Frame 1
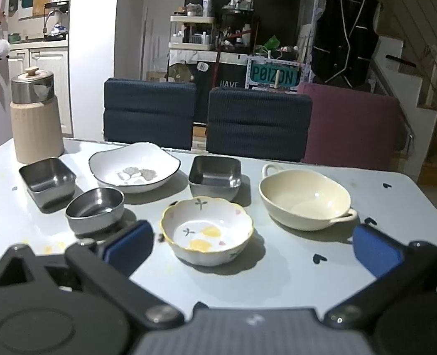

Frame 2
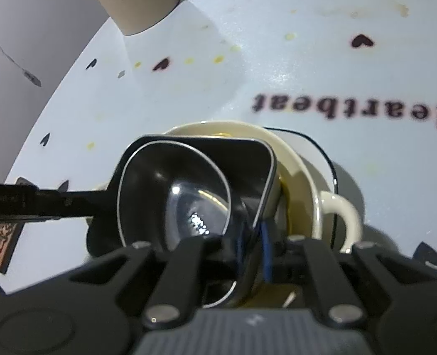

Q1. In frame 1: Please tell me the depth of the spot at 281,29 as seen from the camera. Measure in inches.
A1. Roughly 89.7 in.

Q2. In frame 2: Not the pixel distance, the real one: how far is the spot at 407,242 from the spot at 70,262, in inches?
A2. Roughly 14.8 in.

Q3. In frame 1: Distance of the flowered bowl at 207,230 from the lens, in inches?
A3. Roughly 18.6 in.

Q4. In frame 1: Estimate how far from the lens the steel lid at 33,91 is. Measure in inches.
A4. Roughly 24.4 in.

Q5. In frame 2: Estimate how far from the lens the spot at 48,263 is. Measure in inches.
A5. Roughly 14.9 in.

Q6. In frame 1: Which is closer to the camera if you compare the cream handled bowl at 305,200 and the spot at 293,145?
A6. The cream handled bowl at 305,200.

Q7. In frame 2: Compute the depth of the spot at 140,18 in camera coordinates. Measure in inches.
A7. Roughly 20.2 in.

